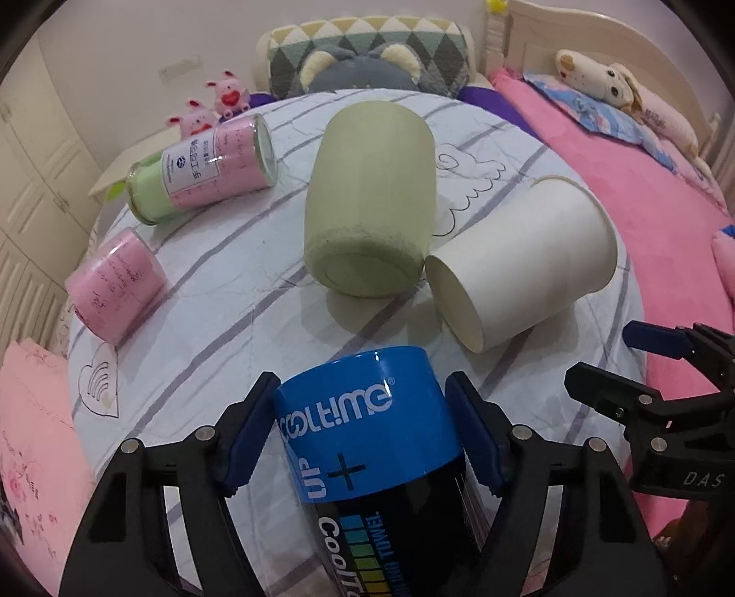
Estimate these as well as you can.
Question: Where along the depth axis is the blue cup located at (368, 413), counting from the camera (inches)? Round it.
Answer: about 3 inches

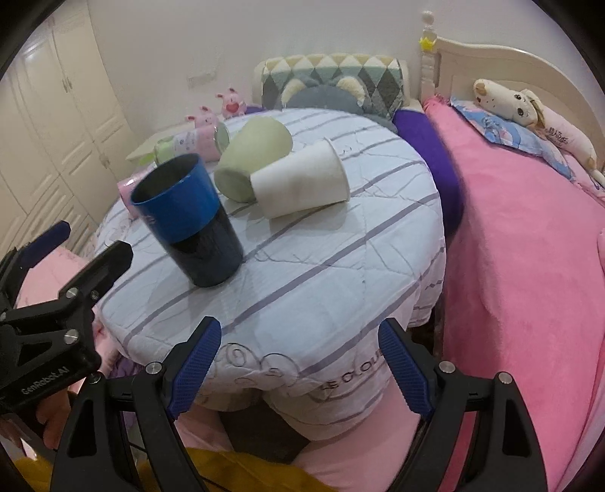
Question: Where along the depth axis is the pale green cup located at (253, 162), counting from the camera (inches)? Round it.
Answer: about 10 inches

